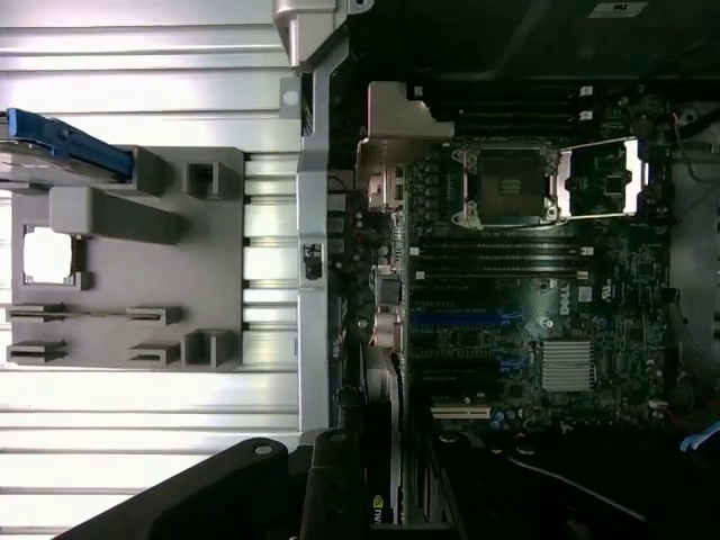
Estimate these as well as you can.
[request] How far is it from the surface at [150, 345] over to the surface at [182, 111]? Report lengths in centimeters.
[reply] approximately 22.0 centimeters
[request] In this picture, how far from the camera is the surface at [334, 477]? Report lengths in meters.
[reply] approximately 0.089 meters
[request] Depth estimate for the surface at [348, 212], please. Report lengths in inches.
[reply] approximately 15.0 inches
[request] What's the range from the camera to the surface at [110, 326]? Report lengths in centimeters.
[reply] approximately 41.1 centimeters
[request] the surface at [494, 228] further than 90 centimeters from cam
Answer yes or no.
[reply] no
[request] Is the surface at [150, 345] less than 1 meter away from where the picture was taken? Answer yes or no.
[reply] yes
